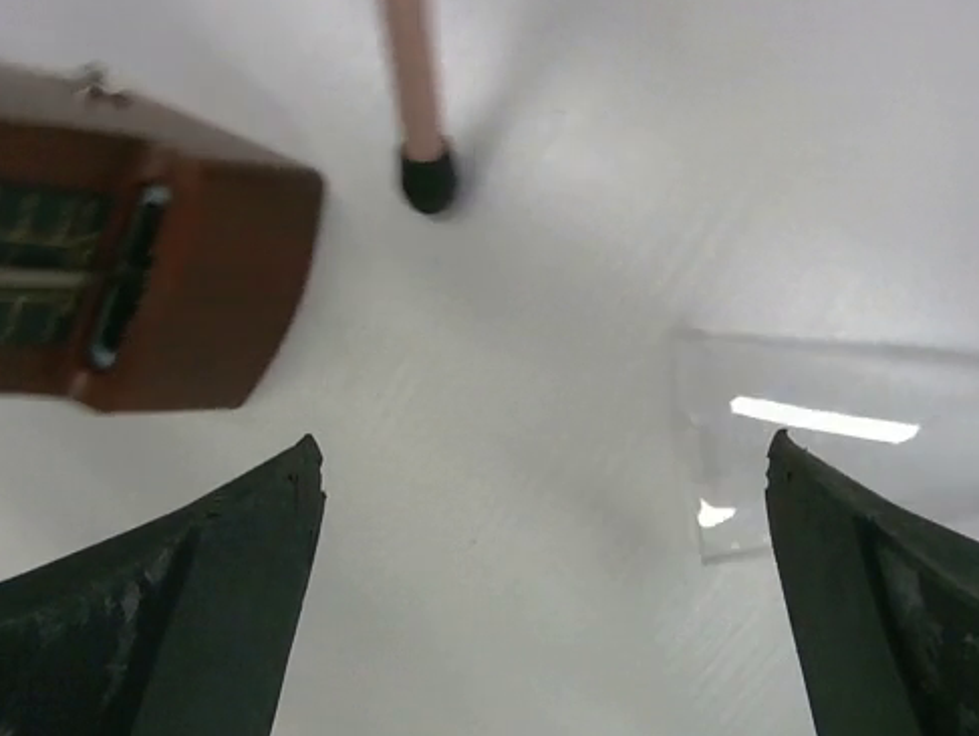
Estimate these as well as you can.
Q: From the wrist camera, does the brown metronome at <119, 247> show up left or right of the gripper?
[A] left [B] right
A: [A] left
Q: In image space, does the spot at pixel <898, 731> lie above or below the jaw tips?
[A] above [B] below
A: [B] below
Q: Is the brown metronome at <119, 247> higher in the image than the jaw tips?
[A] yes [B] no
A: [A] yes
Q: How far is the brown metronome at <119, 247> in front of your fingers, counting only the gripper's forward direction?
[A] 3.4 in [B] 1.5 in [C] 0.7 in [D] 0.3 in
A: [A] 3.4 in
